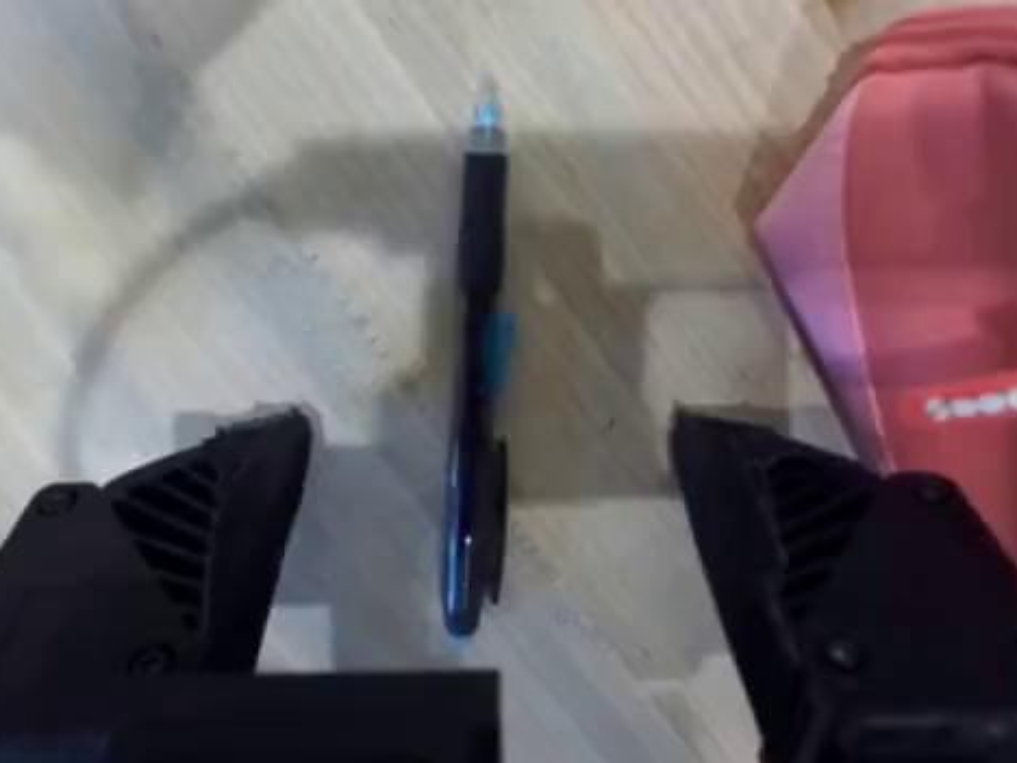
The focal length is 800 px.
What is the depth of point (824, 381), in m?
0.21
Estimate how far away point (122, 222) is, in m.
0.20
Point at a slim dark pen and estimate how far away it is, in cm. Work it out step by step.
Pixel: (472, 524)
Edges: (469, 634), (495, 100)
Size in the image = sqrt((495 - 469)**2 + (634 - 100)**2) = 535 px
Actual size ~ 14.0 cm
Depth = focal length * actual size / size in the image = 800 * 14.0 / 535 = 20.9 cm
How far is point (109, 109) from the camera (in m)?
0.20
